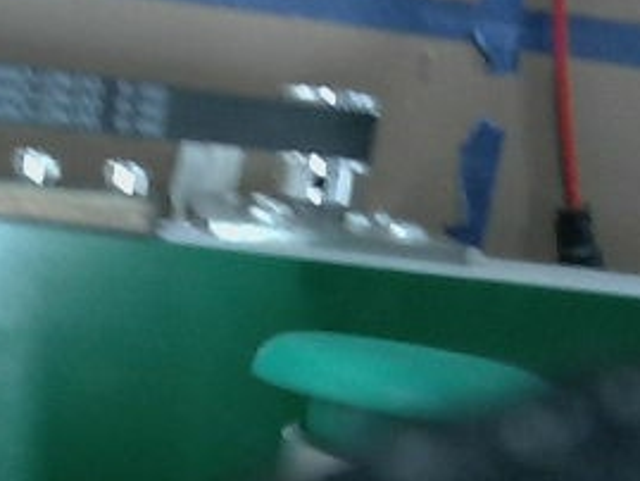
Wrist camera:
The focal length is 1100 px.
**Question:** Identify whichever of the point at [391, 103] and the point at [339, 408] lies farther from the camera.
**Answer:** point at [391, 103]

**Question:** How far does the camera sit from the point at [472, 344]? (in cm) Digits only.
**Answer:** 17.9

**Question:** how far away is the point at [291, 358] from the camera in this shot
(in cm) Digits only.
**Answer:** 16.5

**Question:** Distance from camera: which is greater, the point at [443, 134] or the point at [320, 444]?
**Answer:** point at [443, 134]

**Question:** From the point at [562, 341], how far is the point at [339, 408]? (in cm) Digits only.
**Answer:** 3.9

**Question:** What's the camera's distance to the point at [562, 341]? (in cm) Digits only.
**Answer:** 17.9

